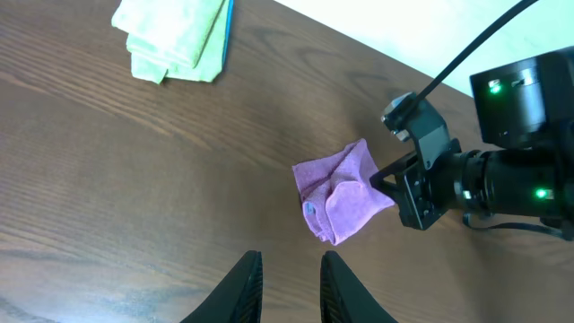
fingertips to the purple cloth at (x=342, y=201), forward component along the approach axis only? Tell me briefly.
Roughly 30.2cm ahead of the tips.
How much do the fingers need to go left or right to get in line with the purple cloth at (x=342, y=201)? Tell me briefly.
Around 8.0cm to the right.
